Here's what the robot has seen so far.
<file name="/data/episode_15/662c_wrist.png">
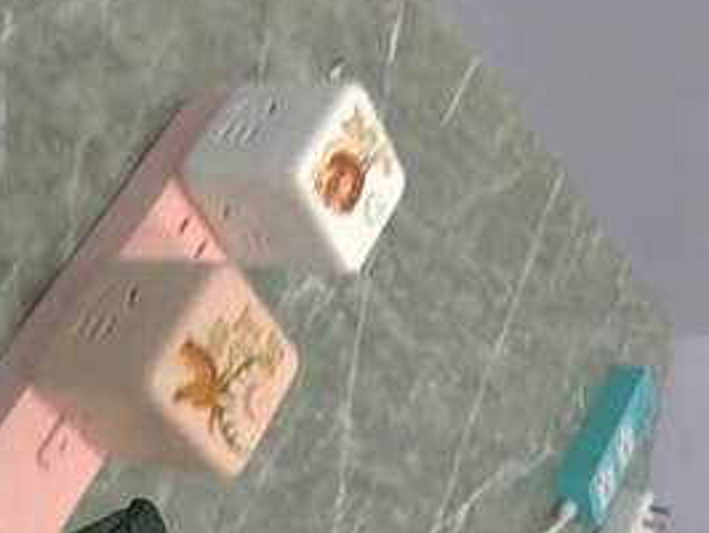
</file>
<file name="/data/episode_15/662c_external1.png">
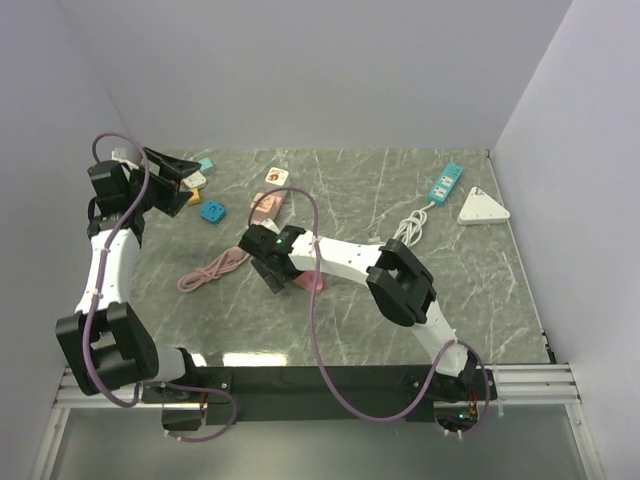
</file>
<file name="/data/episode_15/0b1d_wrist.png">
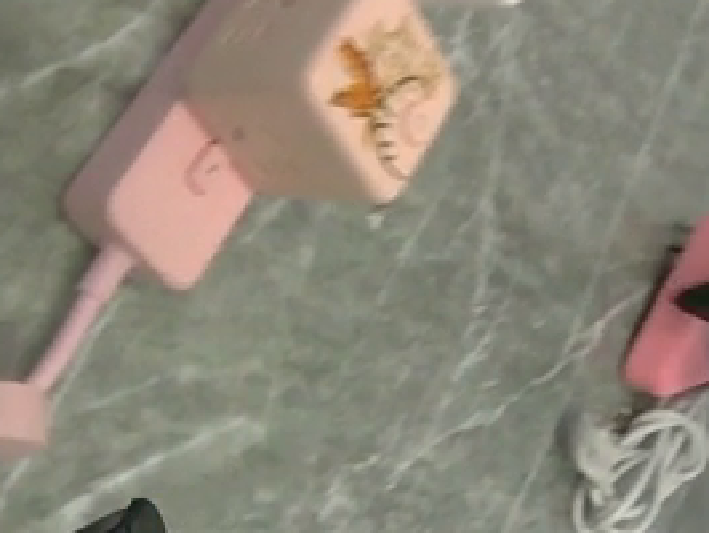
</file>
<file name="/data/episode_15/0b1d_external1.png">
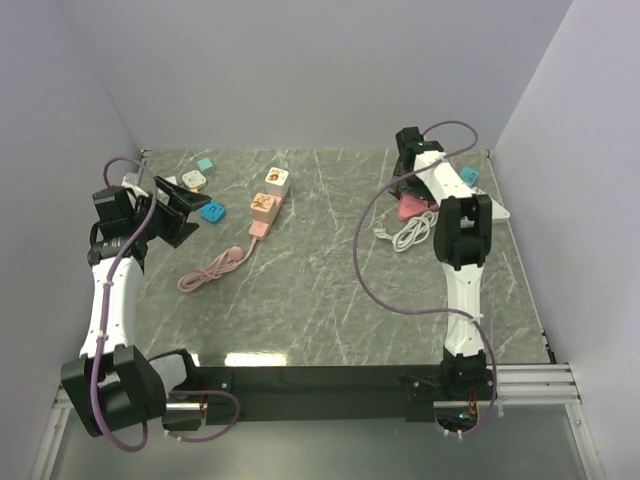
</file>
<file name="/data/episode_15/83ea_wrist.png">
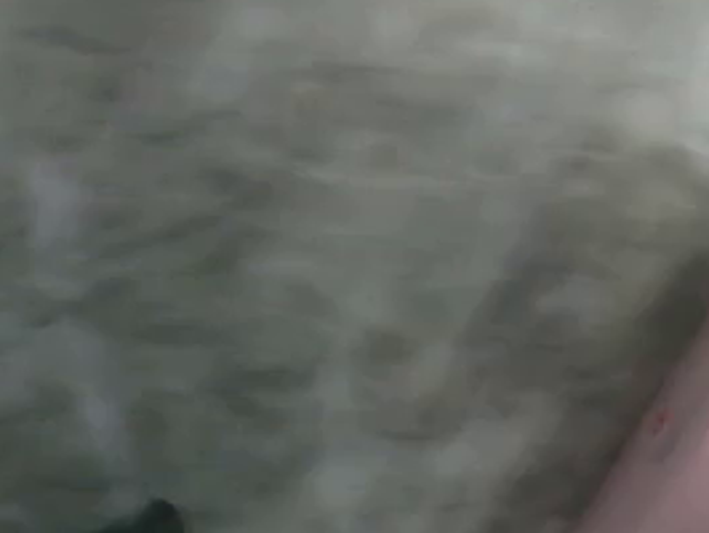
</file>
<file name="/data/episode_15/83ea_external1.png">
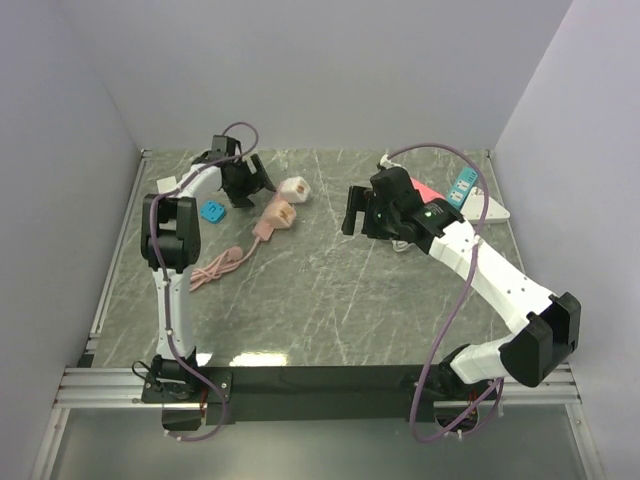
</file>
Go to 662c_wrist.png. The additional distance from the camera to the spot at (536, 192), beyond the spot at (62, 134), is 34 cm.
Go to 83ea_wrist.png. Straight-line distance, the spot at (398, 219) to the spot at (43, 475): 6 cm.
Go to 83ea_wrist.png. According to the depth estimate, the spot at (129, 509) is 15 cm from the camera.
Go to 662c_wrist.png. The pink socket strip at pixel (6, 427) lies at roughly 35 cm from the camera.
